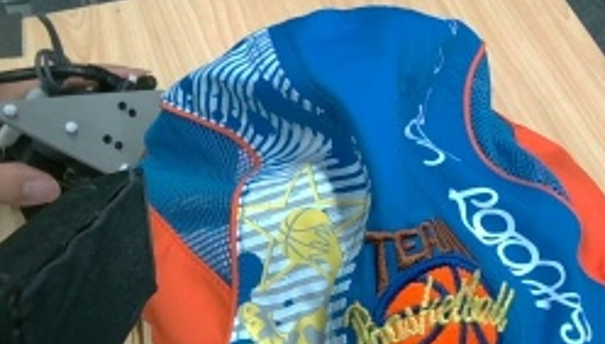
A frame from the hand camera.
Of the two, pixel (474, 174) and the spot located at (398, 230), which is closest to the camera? the spot located at (398, 230)
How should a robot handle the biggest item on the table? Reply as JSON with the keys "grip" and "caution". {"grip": "pinch a loose fold gently and lift slowly", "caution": "avoid snagging the stitching or scraping the printed designs"}
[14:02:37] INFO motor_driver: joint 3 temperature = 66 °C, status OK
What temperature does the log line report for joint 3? 66 °C
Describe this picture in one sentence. A blue and orange sports-style fabric item with basketball designs lies on a light wooden surface, with a hand and part of a black and grey gripper at the left.
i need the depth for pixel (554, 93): approx. 484 mm
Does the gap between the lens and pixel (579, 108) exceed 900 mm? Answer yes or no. no
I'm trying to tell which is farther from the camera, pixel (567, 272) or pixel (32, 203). pixel (32, 203)
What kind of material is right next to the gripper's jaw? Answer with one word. Fabric
